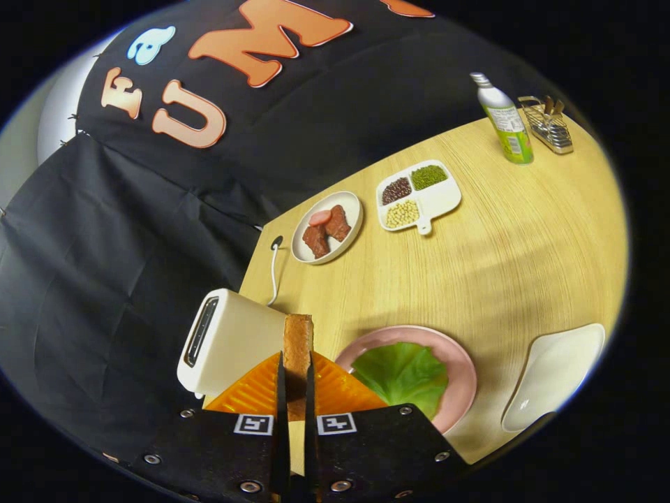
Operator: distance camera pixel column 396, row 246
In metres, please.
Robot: 0.385 m
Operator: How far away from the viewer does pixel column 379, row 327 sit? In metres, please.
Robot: 0.318 m
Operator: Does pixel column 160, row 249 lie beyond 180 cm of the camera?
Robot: No
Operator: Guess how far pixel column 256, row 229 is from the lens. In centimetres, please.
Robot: 113.2 cm
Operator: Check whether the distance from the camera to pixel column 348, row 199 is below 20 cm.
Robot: No
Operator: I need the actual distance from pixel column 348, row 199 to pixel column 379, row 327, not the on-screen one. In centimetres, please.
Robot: 35.2 cm
